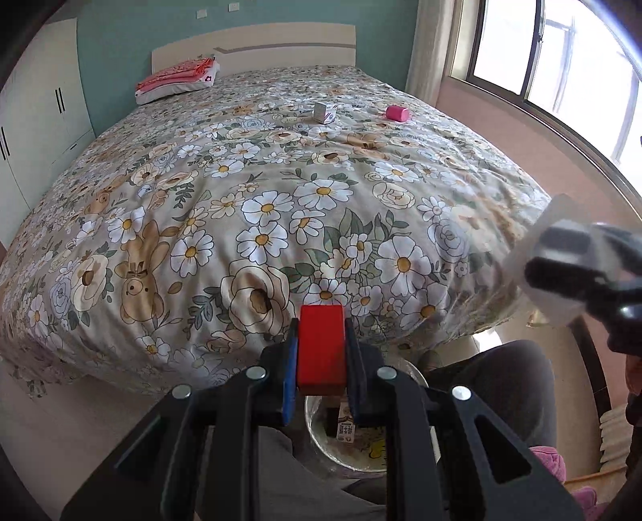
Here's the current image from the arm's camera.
the point at (388, 218) z distance from camera: 30.9 centimeters.
the point at (460, 90) z distance from camera: 125.7 centimeters.
the point at (335, 456) z distance from camera: 35.0 centimeters.
the point at (194, 208) z distance from camera: 31.8 centimeters.
